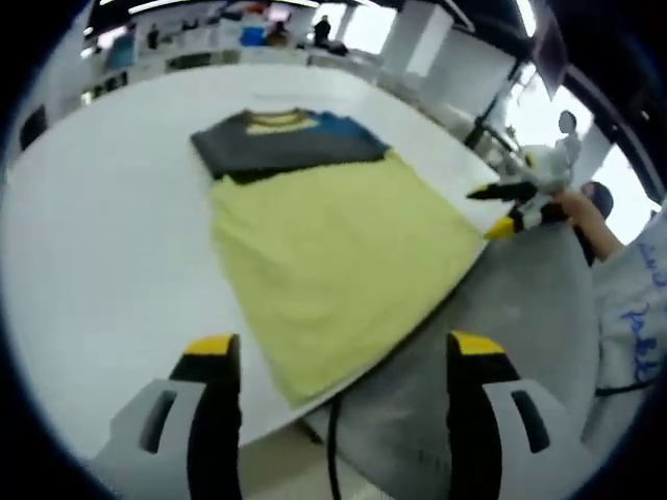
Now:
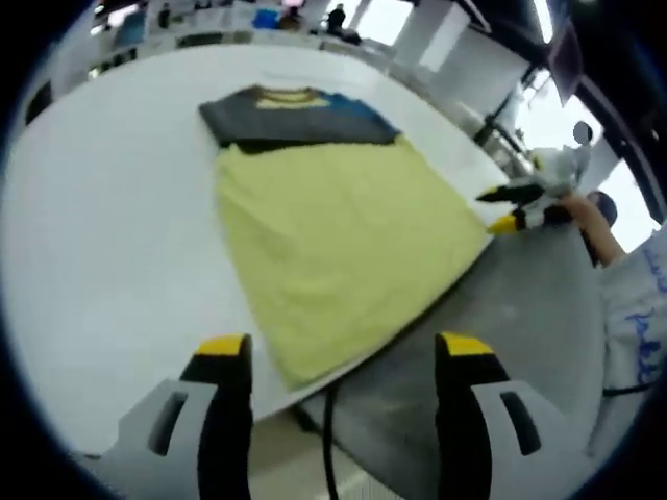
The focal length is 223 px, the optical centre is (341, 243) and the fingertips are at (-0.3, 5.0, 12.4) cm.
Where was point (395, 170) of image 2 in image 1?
[386, 186]
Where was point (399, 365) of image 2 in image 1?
[396, 378]
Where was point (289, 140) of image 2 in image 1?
[280, 166]
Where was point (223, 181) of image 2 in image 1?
[219, 215]
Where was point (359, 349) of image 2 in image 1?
[357, 365]
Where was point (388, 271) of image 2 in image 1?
[383, 288]
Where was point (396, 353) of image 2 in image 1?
[394, 366]
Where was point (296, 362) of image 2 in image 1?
[297, 380]
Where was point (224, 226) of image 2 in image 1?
[223, 258]
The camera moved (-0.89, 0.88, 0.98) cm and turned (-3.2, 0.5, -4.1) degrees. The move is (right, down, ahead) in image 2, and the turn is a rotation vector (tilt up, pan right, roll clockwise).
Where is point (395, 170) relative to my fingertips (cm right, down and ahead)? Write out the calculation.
Same point in image 1: (386, 186)
Lens distortion: small
Corrected for the turn = (386, 186) rotated by (3.2, -0.5, 4.1) degrees = (389, 176)
Parallax in x = 389 − 395 = -6 px, too small to triangulate
Depth ≈ 31.7 cm
Right of the camera ≈ 8.1 cm
Down from the camera ≈ -11.2 cm
Offset = (right, down, depth) − fingertips = (8.1, -11.2, 31.7) − (-0.3, 5.0, 12.4) = (8.4, -16.2, 19.3) cm
Would the fingertips close on that exact spot? no
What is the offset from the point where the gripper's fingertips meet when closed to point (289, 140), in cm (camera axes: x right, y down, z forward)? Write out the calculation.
Same point in image 1: (280, 166)
Lens distortion: small
Corrected for the turn = (280, 166) rotated by (3.2, -0.5, 4.1) degrees = (283, 147)
Parallax in y = 147 − 140 = 7 px, too small to triangulate
Depth ≈ 25.3 cm
Right of the camera ≈ -6.6 cm
Down from the camera ≈ -13.1 cm
Offset = (right, down, depth) − fingertips = (-6.6, -13.1, 25.3) − (-0.3, 5.0, 12.4) = (-6.3, -18.1, 12.9) cm
Would the fingertips close on that exact spot? no
